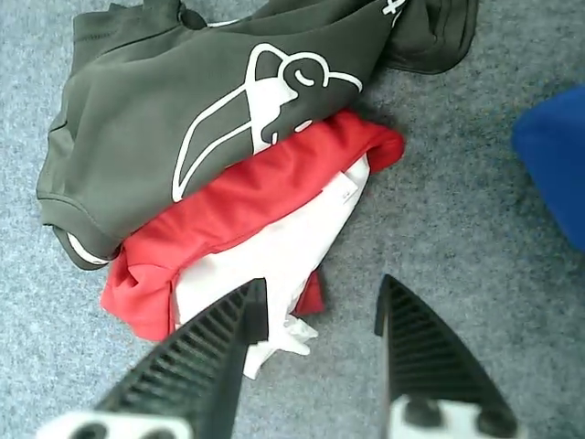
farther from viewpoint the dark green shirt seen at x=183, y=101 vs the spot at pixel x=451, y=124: The spot at pixel x=451, y=124.
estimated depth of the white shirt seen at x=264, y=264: 24.7 cm.
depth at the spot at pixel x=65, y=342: 33.0 cm.
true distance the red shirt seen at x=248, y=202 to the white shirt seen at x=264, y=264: 4.0 cm.
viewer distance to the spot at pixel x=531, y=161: 24.0 cm.
